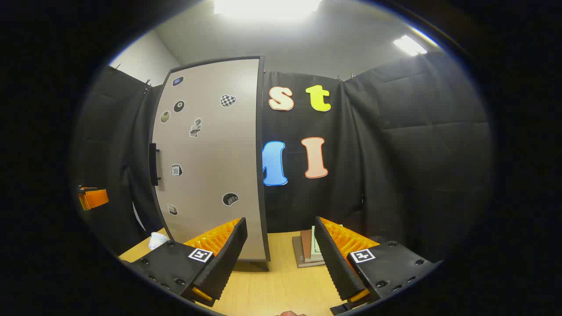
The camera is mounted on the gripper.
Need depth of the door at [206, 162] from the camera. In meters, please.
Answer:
I'd estimate 0.350 metres.
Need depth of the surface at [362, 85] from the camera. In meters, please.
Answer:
I'd estimate 0.765 metres.
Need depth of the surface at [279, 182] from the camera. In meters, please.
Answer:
I'd estimate 1.010 metres.
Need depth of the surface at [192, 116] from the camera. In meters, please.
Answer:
I'd estimate 0.336 metres.
